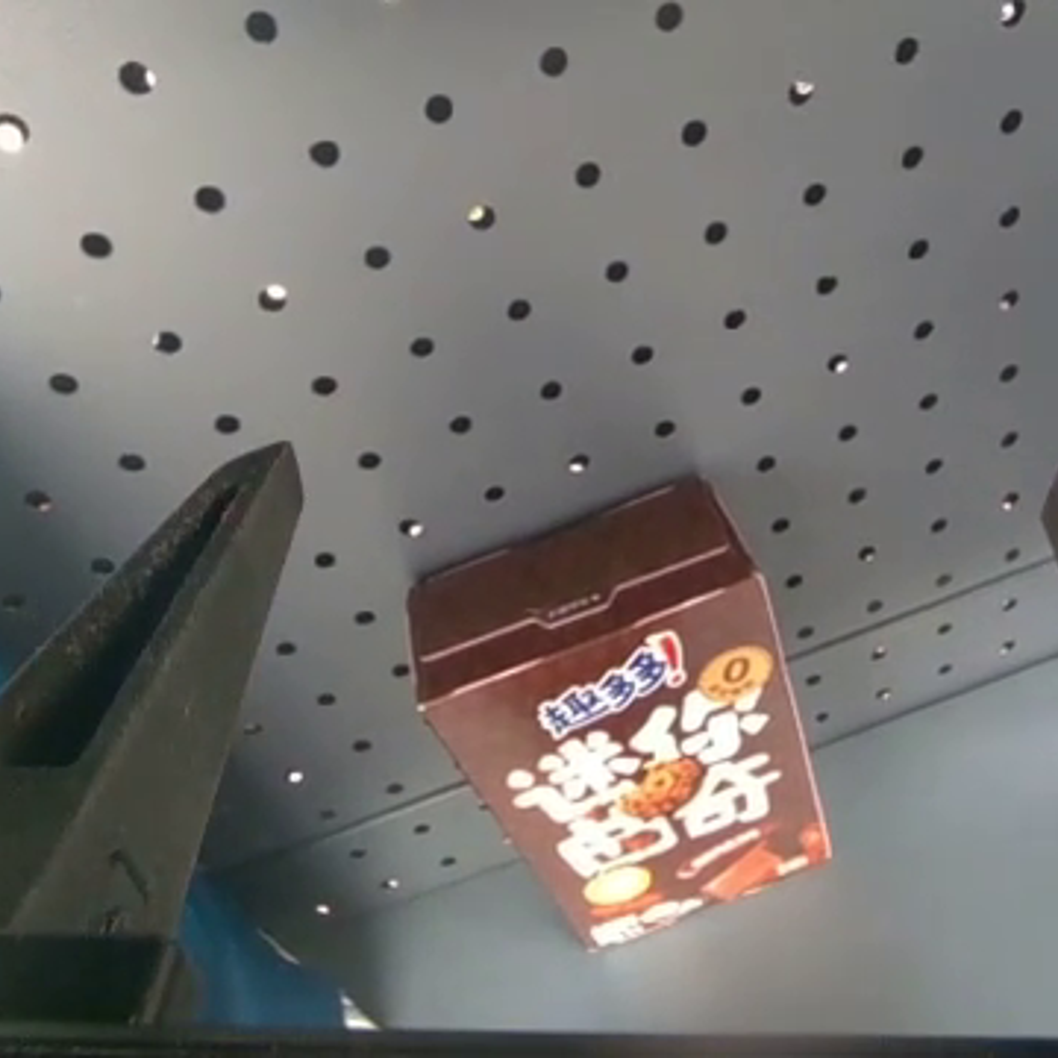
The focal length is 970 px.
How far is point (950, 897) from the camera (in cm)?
32.4
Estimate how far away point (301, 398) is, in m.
0.229
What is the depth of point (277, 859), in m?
0.329
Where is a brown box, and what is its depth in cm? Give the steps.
Location: (601, 671)
Endpoints: (471, 780), (779, 663)
Span in the image = √((779 − 471)² + (780 − 663)²) = 329 px
Physical span ≈ 8.7 cm
Depth = focal length × physical span ÷ span in the image = 970 × 8.7 ÷ 329 = 25.7 cm
